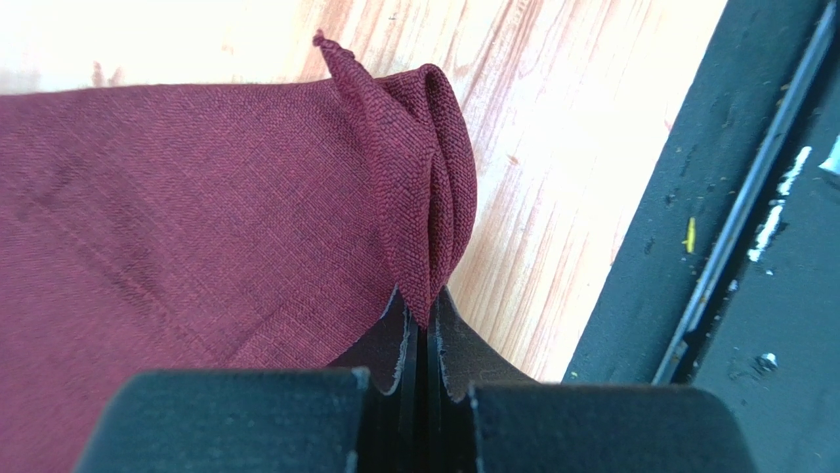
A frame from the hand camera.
- What is the distance that the fingertips are from the cloth at 197,198?
- 0.090 meters.
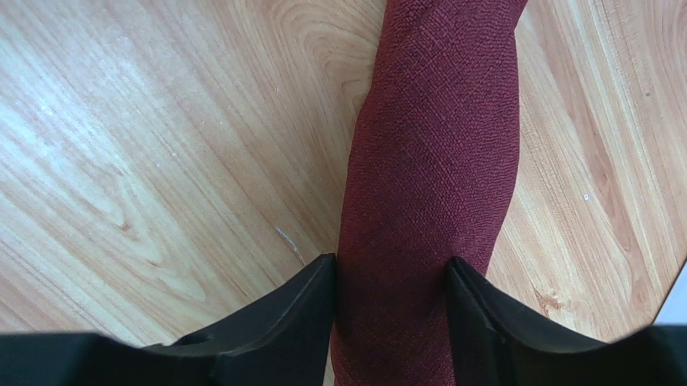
- What is the distance that the fingertips are from the dark maroon-red cloth napkin at 430,176?
- 0.039 meters.
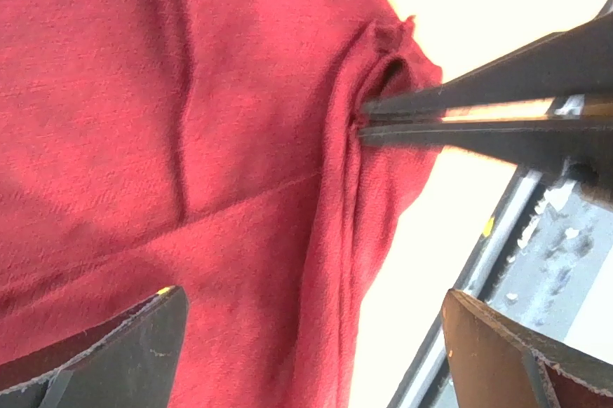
- What is the distance that the fingertips are from the red napkin at 72,144?
- 0.086 meters.
